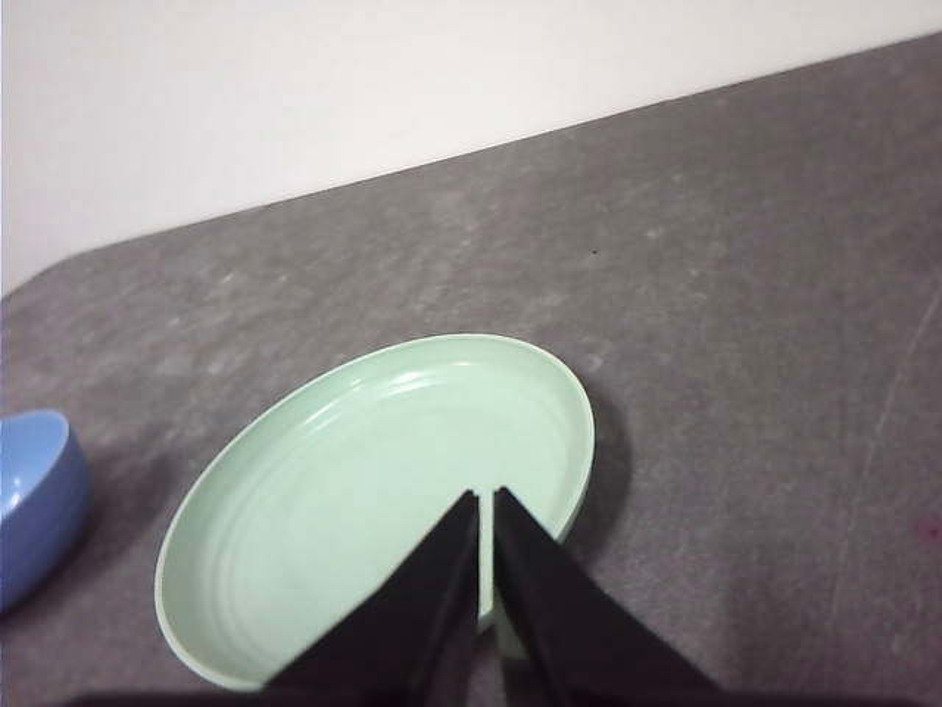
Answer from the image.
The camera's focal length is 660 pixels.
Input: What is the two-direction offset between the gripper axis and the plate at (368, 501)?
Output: Left by 54 mm, down by 107 mm.
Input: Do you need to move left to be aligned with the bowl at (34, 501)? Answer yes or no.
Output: Yes.
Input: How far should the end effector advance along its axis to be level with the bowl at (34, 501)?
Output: 166 mm.
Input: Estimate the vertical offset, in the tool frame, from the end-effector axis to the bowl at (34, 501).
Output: Down by 109 mm.
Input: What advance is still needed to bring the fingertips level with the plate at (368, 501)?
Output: 162 mm.
